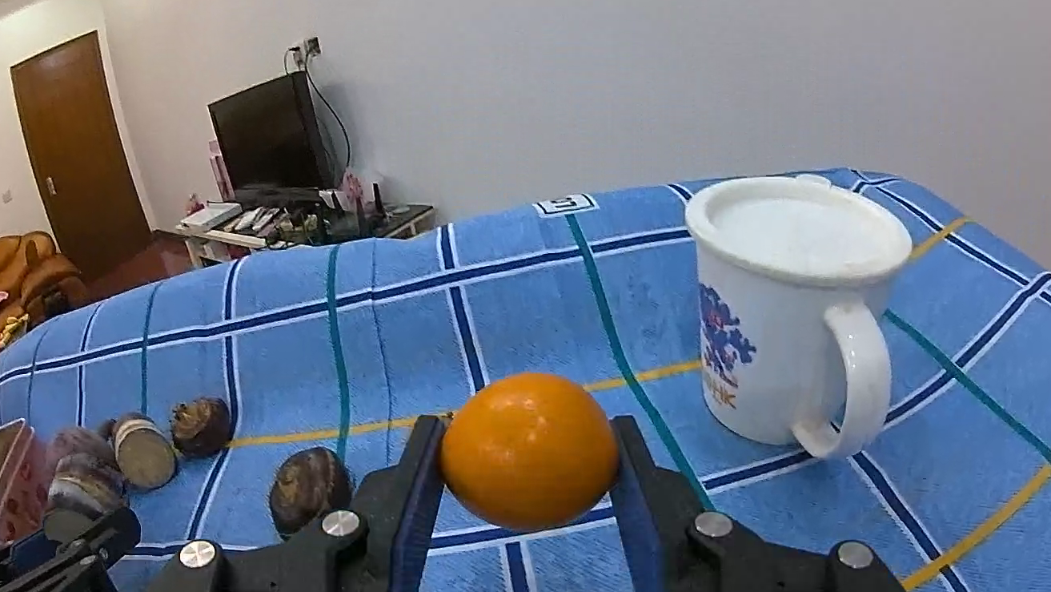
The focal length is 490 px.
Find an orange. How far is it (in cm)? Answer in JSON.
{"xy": [527, 453], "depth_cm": 9.4}
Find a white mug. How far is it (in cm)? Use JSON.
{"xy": [798, 259], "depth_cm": 15.7}
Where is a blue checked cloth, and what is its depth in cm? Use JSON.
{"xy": [345, 342], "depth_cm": 27.6}
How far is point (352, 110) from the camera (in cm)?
156.9
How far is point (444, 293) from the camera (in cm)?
28.1
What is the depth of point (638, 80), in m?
1.061
